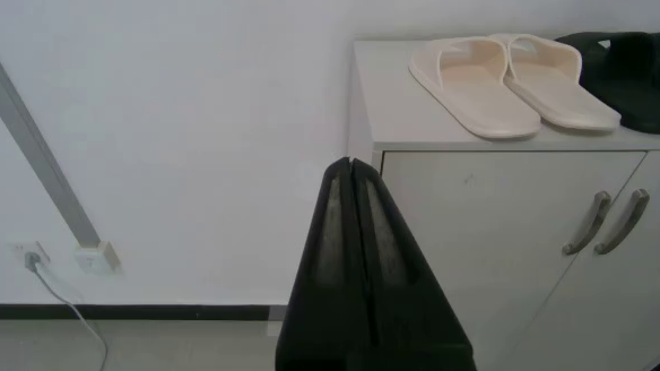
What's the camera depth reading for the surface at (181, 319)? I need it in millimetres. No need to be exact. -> 751
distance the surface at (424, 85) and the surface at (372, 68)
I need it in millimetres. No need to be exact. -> 62
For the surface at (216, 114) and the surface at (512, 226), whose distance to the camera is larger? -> surface at (216, 114)
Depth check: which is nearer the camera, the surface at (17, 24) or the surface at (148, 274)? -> surface at (17, 24)
